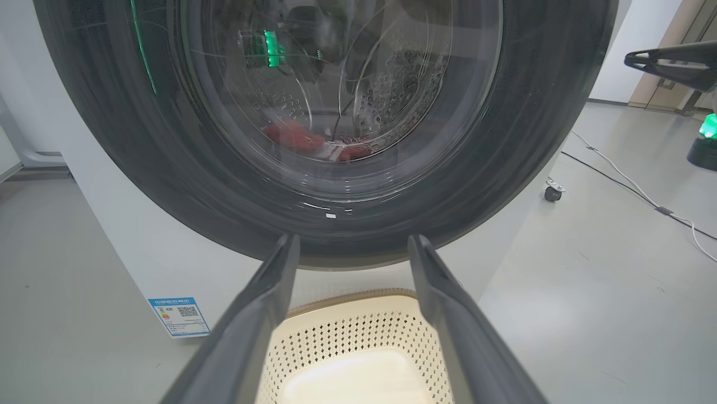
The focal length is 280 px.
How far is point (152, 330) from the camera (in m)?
0.456
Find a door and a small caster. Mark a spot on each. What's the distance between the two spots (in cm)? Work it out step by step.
Door: at (354, 240), depth ≈ 32.0 cm
Small caster: at (553, 194), depth ≈ 93.6 cm
Gap in the image plane ≈ 67.8 cm
Depth gap = 93.6 − 32.0 = 61.6 cm
Total distance = √(gap in the image plane² + depth gap²) = √(67.8² + 61.6²) = 91.6 cm
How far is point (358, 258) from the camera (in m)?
0.328
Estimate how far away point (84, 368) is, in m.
0.395
